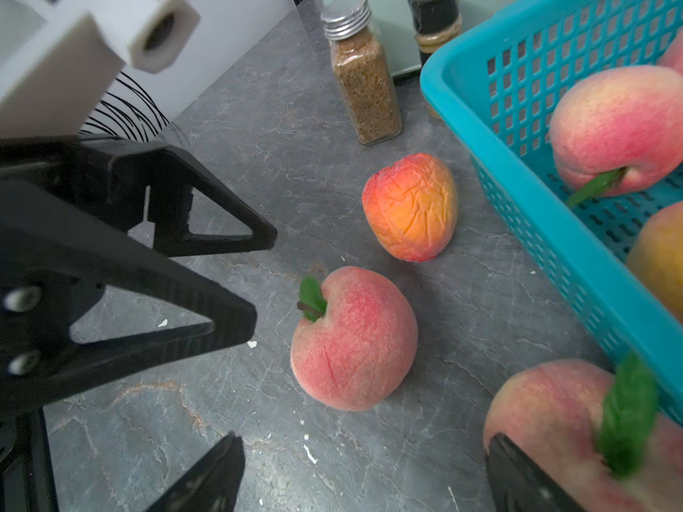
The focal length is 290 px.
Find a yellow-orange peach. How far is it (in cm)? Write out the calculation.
Pixel: (409, 194)
Edge pixels: (392, 165), (439, 252)
Apparent span = sqrt((439 - 392)^2 + (252 - 165)^2) = 99 px
Actual span ≈ 6.6 cm
Depth = focal length * actual span / apparent span = 290 * 6.6 / 99 = 19.3 cm
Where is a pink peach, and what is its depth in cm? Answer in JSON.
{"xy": [626, 120], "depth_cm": 15.6}
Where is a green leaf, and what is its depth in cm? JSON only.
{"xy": [631, 400], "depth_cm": 9.8}
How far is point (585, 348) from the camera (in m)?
0.173
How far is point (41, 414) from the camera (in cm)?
28.8
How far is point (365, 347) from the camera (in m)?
0.149
